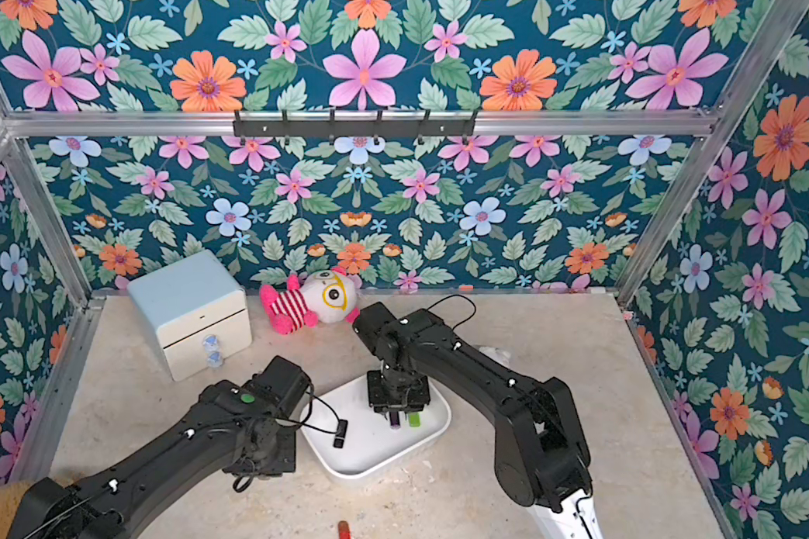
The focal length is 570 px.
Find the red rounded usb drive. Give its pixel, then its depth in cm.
(343, 527), 90.0 cm
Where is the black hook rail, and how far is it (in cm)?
(423, 126), 94.3 cm
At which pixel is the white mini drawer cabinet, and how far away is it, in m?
(198, 314), 1.007 m
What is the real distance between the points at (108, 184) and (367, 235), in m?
0.508
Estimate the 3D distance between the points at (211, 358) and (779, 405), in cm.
93.2
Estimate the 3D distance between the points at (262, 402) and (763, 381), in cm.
80.1
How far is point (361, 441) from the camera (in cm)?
99.0
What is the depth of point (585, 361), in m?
1.122
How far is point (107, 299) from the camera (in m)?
1.221
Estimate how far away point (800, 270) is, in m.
0.822
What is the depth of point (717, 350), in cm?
98.9
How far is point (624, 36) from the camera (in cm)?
86.3
